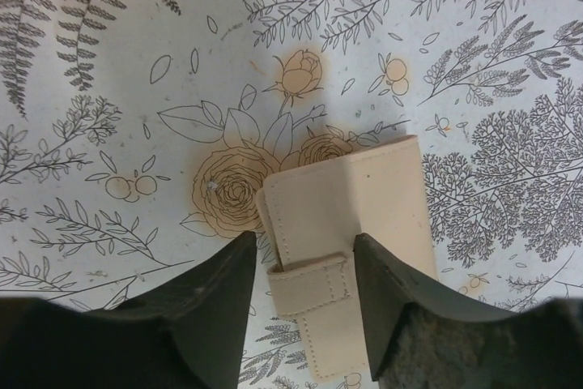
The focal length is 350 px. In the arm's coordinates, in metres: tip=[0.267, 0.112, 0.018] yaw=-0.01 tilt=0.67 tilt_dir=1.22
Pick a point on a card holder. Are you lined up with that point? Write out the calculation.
Card holder: pixel (345, 196)
Going straight down, the gripper lands at: (305, 241)
Offset right in the image ≈ 0.017 m
Offset up in the image ≈ 0.019 m
Image right, in the arm's axes = (cos(yaw), sin(yaw)) = (cos(-0.01), sin(-0.01)) = (1.000, -0.010)
Image up, in the arm's axes = (-sin(yaw), cos(yaw)) = (0.010, 1.000)
Move = offset right × image right + offset up × image up = 0.017 × (1.000, -0.010) + 0.019 × (0.010, 1.000) = (0.017, 0.019) m
Goal = tip + move = (0.267, 0.112) + (0.017, 0.019) = (0.284, 0.131) m
Distance to move = √(0.017² + 0.019²) = 0.025 m
Lined up (within 0.02 m)? 0.025 ≥ 0.02, so no
